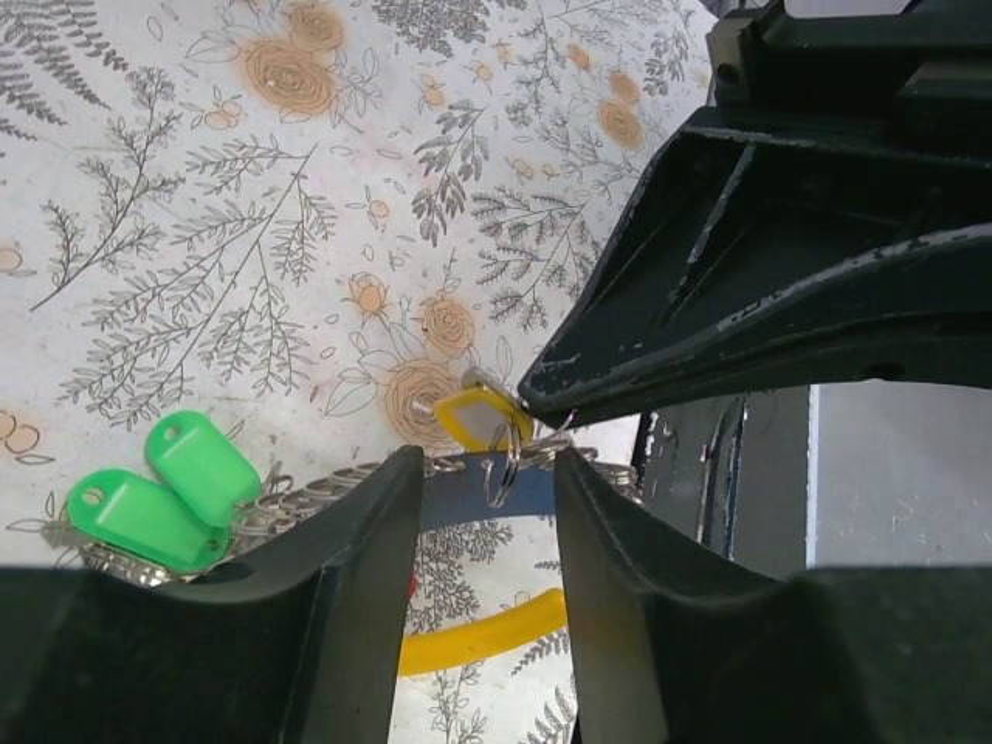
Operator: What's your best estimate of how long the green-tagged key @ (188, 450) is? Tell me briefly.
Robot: The length of the green-tagged key @ (188, 450) is about 3.8 cm.
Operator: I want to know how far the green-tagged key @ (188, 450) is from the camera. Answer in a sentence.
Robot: As far as I can tell, the green-tagged key @ (188, 450) is 19.5 cm from the camera.
